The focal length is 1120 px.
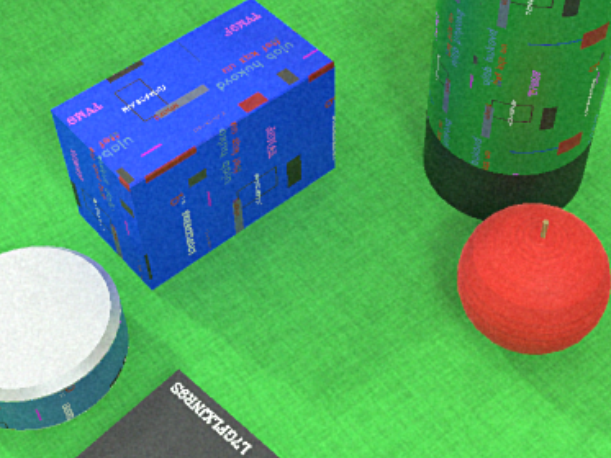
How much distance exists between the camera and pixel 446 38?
52.2 cm

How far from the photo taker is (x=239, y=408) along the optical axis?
1.730 ft

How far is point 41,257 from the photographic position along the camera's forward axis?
540mm

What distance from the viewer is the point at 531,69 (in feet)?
1.644

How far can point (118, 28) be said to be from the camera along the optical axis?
0.691 m

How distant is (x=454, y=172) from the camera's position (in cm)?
57.7

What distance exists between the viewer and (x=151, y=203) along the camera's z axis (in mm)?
523

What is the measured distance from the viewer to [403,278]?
57.0 cm

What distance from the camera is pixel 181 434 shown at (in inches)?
20.06
